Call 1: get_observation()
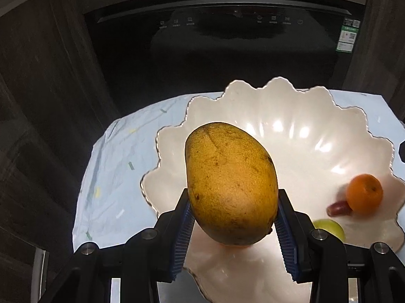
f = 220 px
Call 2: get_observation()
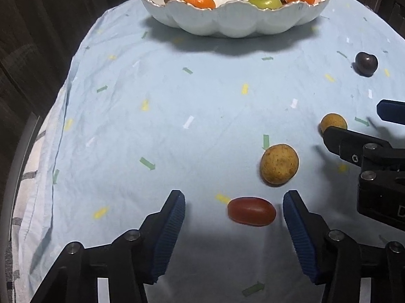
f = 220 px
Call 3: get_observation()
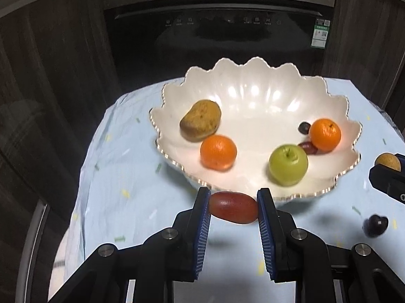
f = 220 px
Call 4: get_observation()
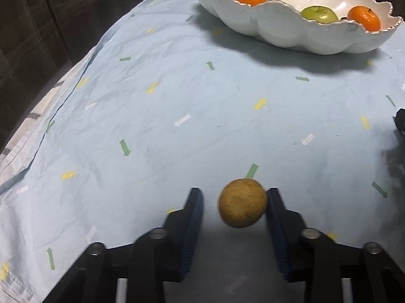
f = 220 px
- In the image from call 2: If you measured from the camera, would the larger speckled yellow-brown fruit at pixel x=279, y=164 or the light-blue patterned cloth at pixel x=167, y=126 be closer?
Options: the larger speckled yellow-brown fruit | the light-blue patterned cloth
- the larger speckled yellow-brown fruit
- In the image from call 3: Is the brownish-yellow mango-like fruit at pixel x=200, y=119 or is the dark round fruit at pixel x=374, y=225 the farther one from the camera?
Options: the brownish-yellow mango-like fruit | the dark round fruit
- the brownish-yellow mango-like fruit
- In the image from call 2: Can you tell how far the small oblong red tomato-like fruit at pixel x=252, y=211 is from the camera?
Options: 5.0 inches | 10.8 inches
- 5.0 inches
